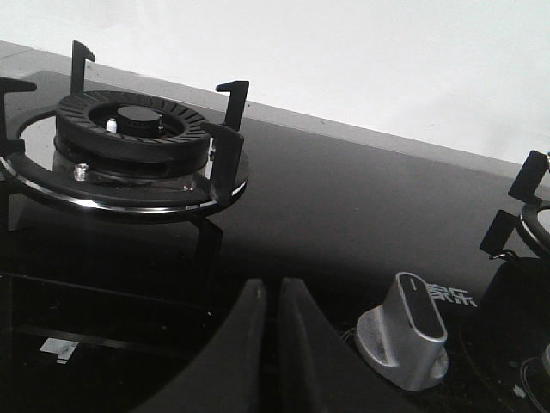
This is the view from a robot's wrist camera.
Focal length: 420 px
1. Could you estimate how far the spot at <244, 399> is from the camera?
approximately 0.063 m
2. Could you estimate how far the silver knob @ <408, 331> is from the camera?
approximately 0.170 m
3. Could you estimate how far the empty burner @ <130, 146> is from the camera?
approximately 0.277 m
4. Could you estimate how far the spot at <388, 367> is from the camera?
approximately 0.177 m
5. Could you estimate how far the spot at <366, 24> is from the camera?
approximately 0.549 m
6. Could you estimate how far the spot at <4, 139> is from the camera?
approximately 0.268 m
